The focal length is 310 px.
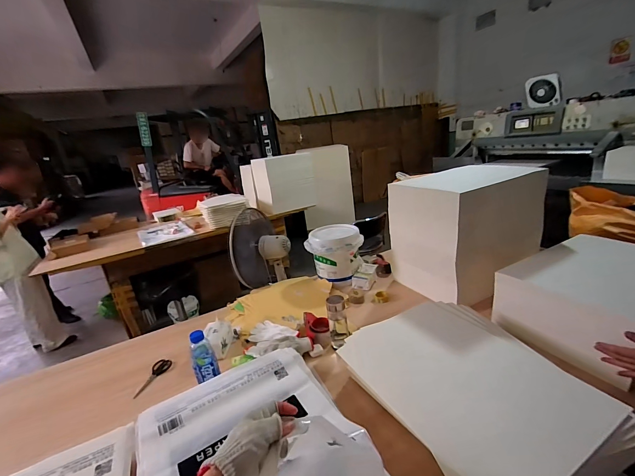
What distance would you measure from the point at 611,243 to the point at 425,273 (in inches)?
23.01

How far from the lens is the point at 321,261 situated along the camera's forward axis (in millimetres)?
1420

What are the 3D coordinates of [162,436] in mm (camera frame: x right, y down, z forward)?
(-349, 448, 691)

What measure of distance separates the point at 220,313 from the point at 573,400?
3.915 feet

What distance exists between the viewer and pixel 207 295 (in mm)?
2570

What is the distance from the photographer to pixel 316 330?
108.8 cm

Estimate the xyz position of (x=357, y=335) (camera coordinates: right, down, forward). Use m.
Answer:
(0.120, 0.292, 0.914)

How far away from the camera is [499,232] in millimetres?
1196

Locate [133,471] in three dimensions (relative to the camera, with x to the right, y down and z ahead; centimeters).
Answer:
(-37.7, 47.9, 62.8)

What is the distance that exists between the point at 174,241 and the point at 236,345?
1536mm

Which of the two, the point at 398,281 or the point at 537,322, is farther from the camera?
the point at 398,281

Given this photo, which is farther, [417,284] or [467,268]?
[417,284]

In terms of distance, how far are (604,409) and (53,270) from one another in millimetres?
2729

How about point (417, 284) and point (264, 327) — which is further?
point (417, 284)

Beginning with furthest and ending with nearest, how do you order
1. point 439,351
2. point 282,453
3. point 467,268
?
point 467,268
point 439,351
point 282,453

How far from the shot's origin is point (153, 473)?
62.0 centimetres

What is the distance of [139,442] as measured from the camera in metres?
0.685

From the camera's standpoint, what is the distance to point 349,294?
1.335 m

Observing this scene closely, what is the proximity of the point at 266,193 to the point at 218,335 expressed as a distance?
6.184 feet

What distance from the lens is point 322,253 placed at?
1.394 m

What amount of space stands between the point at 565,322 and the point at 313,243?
3.078ft

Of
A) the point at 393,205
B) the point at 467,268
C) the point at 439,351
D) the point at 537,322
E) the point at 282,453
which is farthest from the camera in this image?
the point at 393,205

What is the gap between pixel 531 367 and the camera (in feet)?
2.317
